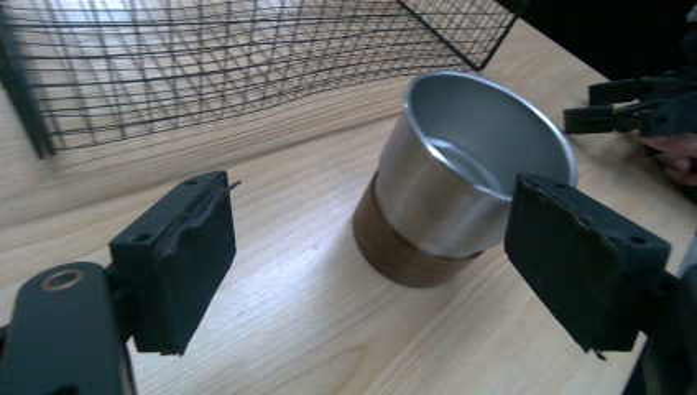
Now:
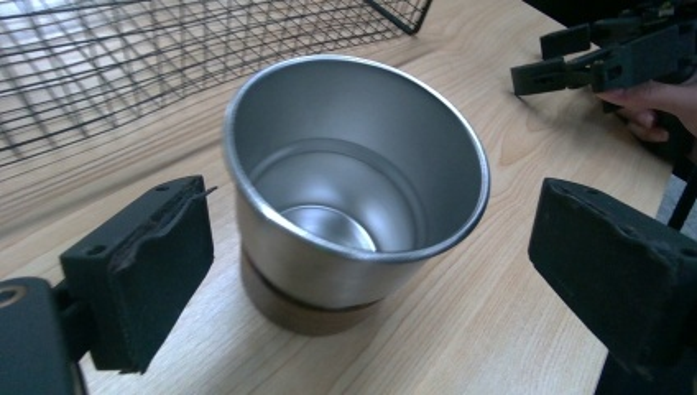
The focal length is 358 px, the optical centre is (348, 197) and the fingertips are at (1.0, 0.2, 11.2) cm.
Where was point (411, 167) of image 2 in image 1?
[501, 165]
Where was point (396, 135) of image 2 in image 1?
[495, 138]
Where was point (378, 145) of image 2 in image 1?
[476, 146]
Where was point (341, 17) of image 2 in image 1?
[420, 49]
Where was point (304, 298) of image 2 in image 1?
[417, 241]
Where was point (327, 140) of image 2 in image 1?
[438, 138]
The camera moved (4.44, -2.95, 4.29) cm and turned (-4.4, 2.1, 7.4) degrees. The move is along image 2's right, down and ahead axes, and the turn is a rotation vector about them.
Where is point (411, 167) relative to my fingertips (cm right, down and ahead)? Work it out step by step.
Same point in image 1: (501, 165)
Lens distortion: small
Corrected for the turn = (501, 165) rotated by (4.4, -2.1, -7.4) degrees = (480, 119)
Parallax in x = 480 - 411 = 69 px
Pixels from centre = 480 - 348 = 132 px
Depth = (focal length × move right - pixels from centre × move ahead) / parallax = (358 × 4.44 - 132 × 4.29) / 69 = (1589.52 - 566.28) / 69 = 1023.24 / 69 = 14.8 cm
Right of the camera = (x - centre x) × depth / focal length = (411 - 348) × 14.8 / 358 = 2.6 cm
Down from the camera = (y - centre y) × depth / focal length = (167 - 197) × 14.8 / 358 = -1.2 cm
From the fingertips = (right, down, depth) - fingertips = (2.6, -1.2, 14.8) - (1.0, 0.2, 11.2) = (1.6, -1.4, 3.6) cm
Between the fingers? no
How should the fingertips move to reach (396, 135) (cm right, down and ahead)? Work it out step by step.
Same point in image 1: (495, 138)
Lens distortion: small
Corrected for the turn = (495, 138) rotated by (4.4, -2.1, -7.4) degrees = (472, 93)
Parallax in x = 472 - 396 = 76 px
Pixels from centre = 472 - 348 = 124 px
Depth = (focal length × move right - pixels from centre × move ahead) / parallax = (358 × 4.44 - 124 × 4.29) / 76 = (1589.52 - 531.96) / 76 = 1057.56 / 76 = 13.9 cm
Right of the camera = (x - centre x) × depth / focal length = (396 - 348) × 13.9 / 358 = 1.9 cm
Down from the camera = (y - centre y) × depth / focal length = (135 - 197) × 13.9 / 358 = -2.4 cm
From the fingertips = (right, down, depth) - fingertips = (1.9, -2.4, 13.9) - (1.0, 0.2, 11.2) = (0.9, -2.6, 2.7) cm
Between the fingers? no
